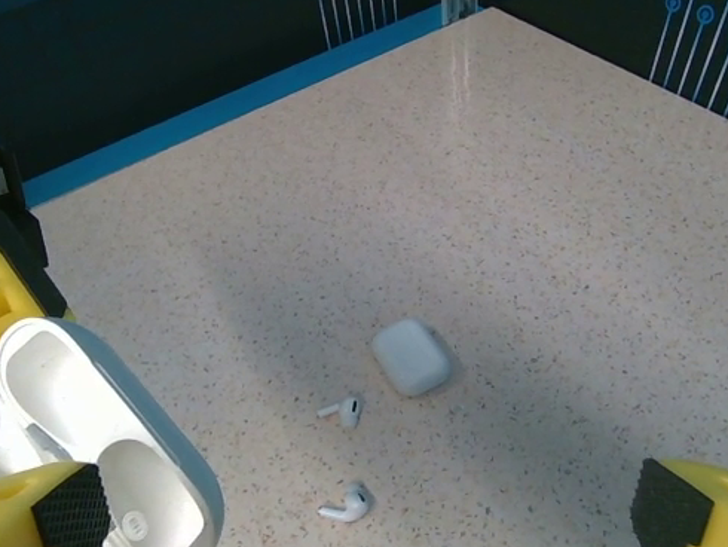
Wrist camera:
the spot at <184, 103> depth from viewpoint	740 mm
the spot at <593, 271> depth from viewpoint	479 mm
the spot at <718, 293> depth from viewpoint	450 mm
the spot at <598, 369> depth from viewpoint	420 mm
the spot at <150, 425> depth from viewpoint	110 mm
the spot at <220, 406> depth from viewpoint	438 mm
